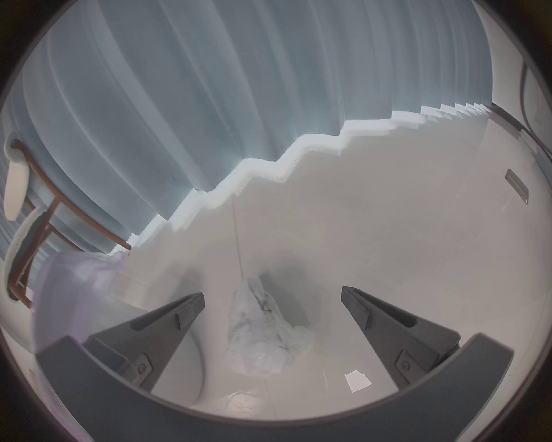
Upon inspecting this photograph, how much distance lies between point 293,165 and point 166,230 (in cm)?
46.9

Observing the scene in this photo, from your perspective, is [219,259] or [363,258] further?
[219,259]

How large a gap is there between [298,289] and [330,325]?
6.8 centimetres

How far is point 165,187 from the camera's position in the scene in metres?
0.383

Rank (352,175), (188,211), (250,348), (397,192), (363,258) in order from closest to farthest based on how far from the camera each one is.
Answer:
(250,348) → (363,258) → (397,192) → (352,175) → (188,211)

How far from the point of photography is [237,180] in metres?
0.457

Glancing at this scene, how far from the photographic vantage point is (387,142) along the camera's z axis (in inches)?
13.48

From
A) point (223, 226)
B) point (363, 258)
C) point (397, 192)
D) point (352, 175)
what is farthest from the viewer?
point (223, 226)

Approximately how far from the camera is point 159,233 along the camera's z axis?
45.5 centimetres

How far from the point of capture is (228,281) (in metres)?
0.256

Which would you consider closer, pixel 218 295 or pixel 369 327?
pixel 369 327

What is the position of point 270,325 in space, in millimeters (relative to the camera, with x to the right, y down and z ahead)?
(-5, 117, 146)

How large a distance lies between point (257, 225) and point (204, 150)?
0.790 ft

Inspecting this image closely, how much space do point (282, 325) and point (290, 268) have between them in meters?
0.101

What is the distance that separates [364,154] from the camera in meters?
0.340

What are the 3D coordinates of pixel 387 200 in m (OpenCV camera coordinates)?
(0.217, -0.041, 0.244)

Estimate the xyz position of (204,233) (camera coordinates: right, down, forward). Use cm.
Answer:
(-18.4, 3.1, 36.1)

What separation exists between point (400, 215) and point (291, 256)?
211 millimetres

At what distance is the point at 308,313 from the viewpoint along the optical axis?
0.184 meters

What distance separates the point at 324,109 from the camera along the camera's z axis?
0.338 meters

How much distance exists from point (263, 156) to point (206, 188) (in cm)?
18.3

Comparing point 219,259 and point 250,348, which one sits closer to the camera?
point 250,348

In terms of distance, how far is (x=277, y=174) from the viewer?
0.407m
